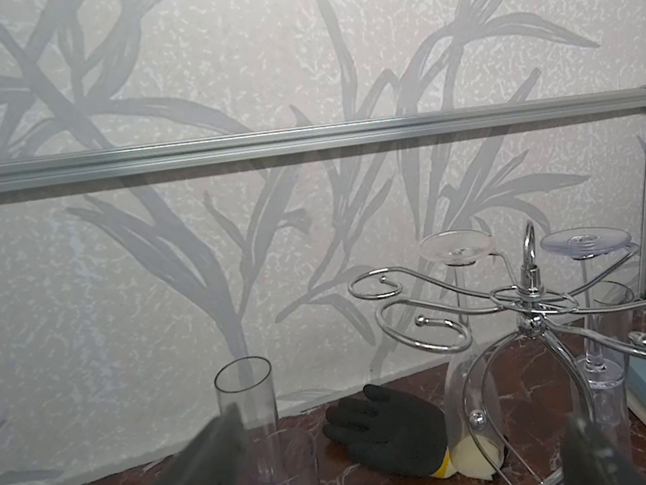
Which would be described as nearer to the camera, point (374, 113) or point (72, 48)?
point (72, 48)

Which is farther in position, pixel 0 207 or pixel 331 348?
pixel 331 348

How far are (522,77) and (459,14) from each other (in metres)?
0.155

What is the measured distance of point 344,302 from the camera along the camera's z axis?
0.762 metres

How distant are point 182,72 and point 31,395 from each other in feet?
1.430

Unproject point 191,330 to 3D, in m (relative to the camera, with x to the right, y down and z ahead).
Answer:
(-0.178, 0.110, 0.718)

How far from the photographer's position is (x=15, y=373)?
2.232 ft

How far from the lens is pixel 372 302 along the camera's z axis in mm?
772

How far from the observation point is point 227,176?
0.661 meters

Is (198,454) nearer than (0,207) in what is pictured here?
Yes

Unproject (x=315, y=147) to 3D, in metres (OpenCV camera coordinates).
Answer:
(-0.007, -0.127, 0.646)

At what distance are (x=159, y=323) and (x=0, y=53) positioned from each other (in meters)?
0.360

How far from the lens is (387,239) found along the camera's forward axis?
0.746m

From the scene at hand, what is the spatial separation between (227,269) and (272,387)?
0.998ft

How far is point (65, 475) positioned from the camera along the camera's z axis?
732 millimetres

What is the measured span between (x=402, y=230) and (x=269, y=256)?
213 mm

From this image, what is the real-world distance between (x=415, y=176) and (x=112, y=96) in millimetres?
431

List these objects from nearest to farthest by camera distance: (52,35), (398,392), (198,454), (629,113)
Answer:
1. (198,454)
2. (52,35)
3. (398,392)
4. (629,113)

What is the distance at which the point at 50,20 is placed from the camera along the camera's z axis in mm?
564

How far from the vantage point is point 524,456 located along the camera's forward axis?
0.593 metres

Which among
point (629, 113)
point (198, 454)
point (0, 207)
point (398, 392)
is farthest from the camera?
point (629, 113)

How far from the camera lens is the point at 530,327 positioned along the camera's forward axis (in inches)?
11.56

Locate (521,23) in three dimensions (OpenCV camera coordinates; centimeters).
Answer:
(32.7, -33.7, 68.2)
